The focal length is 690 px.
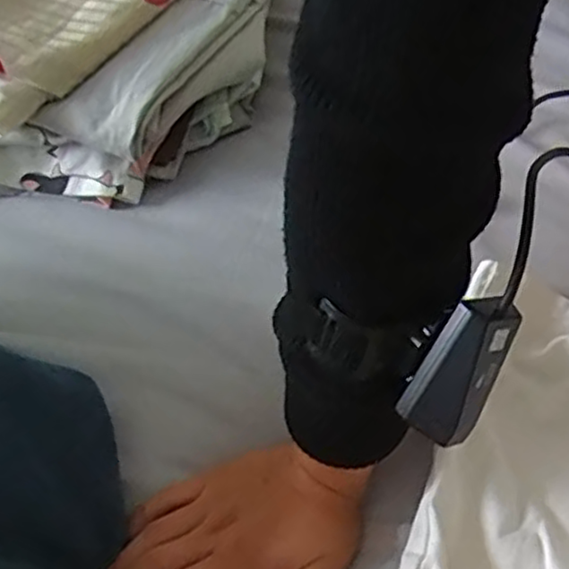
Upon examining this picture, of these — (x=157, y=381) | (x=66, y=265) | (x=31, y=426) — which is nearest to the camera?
(x=31, y=426)

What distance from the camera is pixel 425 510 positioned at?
0.372 meters

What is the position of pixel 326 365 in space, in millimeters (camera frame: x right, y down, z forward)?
(20, 39, 337)

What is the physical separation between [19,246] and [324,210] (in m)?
0.307

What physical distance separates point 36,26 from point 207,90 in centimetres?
13.5

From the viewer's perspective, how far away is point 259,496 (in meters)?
0.395

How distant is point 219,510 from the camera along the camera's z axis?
39.0 centimetres

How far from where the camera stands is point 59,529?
14.16 inches

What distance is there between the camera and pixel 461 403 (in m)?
0.314

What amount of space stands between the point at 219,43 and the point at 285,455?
326 millimetres

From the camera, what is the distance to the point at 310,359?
1.130 ft

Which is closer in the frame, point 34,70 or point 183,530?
point 183,530

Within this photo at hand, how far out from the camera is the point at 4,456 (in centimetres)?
35.2

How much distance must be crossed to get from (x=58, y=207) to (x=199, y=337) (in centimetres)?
17.3

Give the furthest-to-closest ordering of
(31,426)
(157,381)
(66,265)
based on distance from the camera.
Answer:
1. (66,265)
2. (157,381)
3. (31,426)

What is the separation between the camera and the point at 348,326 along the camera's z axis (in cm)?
32.0

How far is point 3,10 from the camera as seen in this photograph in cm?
52.5

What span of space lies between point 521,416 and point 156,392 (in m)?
0.227

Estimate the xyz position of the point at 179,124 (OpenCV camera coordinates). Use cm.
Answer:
(-8.3, -12.7, 54.8)

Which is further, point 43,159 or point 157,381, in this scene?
point 43,159

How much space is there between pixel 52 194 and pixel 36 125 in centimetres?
5.5

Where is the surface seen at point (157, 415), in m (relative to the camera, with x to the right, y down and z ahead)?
(-0.080, 0.083, 0.439)

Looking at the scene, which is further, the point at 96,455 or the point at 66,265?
the point at 66,265
